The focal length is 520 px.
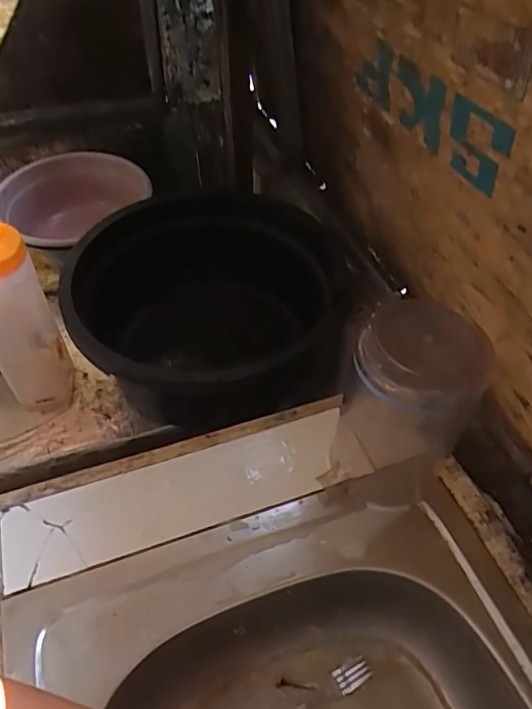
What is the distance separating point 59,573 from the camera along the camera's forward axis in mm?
500

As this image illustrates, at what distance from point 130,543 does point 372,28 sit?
0.62m

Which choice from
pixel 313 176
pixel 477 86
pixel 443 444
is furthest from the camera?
pixel 313 176

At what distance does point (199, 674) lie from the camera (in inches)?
19.92

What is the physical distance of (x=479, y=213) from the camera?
1.716 ft

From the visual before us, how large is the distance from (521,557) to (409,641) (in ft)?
0.51

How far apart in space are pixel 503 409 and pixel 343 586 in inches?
10.19

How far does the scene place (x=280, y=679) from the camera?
532mm

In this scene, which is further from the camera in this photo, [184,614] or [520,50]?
[184,614]

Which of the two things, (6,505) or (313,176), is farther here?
(313,176)

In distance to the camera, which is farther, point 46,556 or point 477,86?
point 46,556

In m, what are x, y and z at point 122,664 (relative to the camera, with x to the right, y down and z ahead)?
(-0.128, 0.276, 0.450)

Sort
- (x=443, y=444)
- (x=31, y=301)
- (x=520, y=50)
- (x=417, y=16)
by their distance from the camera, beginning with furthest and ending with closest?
1. (x=31, y=301)
2. (x=443, y=444)
3. (x=417, y=16)
4. (x=520, y=50)

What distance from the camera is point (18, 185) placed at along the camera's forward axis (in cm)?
111.6

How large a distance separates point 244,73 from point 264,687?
35.55 inches

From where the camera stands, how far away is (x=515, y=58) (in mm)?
417

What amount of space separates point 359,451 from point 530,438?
17.6cm

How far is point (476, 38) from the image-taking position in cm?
45.0

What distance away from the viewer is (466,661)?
55.8 cm

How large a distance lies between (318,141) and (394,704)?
0.86 metres

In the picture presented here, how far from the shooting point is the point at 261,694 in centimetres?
52.5

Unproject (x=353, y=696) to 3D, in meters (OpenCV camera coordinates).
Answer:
(0.090, 0.353, 0.528)

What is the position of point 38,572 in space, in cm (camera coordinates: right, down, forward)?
(-22.4, 21.4, 50.0)
